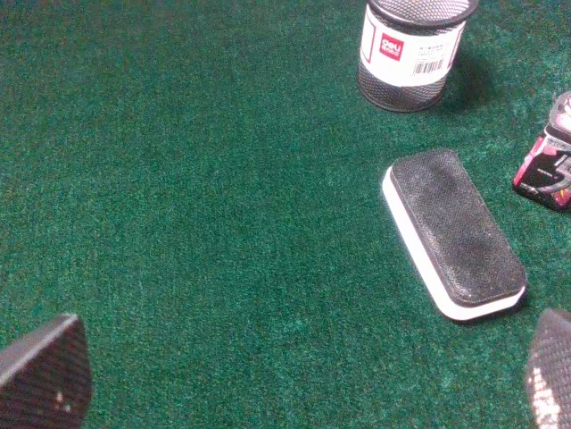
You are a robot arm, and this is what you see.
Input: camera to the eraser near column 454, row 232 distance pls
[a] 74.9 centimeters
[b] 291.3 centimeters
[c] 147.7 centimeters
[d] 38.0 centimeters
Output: [d] 38.0 centimeters
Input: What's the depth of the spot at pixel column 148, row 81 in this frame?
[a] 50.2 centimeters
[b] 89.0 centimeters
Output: [a] 50.2 centimeters
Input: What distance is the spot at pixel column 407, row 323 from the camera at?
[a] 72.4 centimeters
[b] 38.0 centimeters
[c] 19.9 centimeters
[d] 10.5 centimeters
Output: [b] 38.0 centimeters
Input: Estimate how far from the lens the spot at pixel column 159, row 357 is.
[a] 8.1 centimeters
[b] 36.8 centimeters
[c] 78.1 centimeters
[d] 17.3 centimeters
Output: [b] 36.8 centimeters
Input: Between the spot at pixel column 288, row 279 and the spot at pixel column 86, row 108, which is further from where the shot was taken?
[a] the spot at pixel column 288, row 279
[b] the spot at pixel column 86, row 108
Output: [b] the spot at pixel column 86, row 108
